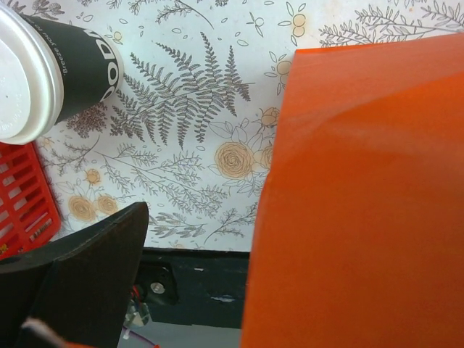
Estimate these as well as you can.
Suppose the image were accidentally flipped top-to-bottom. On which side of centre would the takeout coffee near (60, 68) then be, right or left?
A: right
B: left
B
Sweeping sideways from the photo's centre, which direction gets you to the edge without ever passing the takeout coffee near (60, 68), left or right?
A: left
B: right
B
